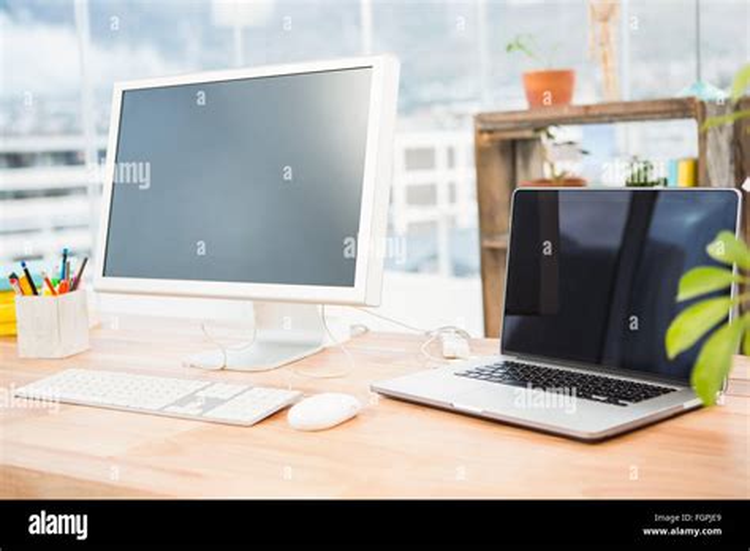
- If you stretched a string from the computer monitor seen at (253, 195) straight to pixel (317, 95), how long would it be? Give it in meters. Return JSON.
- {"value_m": 0.184}
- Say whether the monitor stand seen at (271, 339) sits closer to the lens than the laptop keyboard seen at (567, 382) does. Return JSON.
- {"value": false}
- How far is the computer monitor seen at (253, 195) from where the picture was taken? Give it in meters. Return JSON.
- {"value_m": 2.095}
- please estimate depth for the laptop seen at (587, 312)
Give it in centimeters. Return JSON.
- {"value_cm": 191.1}
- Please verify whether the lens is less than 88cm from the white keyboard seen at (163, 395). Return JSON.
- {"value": false}
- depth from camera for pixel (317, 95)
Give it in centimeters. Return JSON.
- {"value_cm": 204.5}
